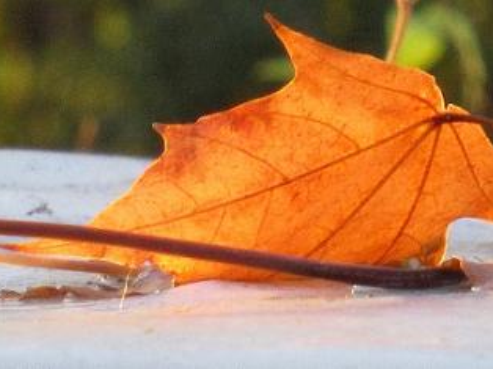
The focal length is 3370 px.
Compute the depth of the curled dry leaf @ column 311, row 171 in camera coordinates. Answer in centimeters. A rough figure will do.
57 cm.
